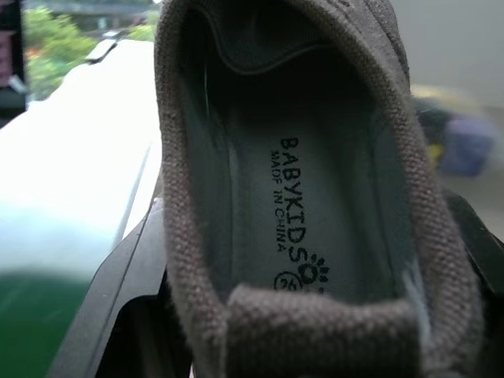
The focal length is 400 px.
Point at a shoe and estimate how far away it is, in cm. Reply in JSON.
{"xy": [318, 262], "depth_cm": 9.9}
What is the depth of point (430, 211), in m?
0.06
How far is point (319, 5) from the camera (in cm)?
6.9
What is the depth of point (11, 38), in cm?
71.5
